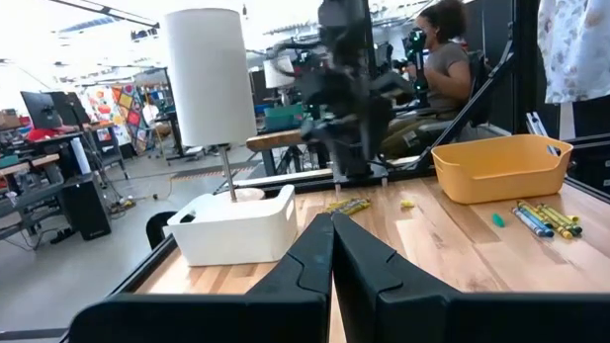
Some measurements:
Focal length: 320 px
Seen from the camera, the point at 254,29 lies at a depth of 4.5 meters.
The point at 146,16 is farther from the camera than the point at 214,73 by 4.2 meters.
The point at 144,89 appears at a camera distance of 5.1 meters.
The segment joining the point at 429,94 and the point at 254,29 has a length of 3.3 meters.
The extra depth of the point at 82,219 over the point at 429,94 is 1.3 meters.
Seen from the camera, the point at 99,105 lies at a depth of 4.9 meters.
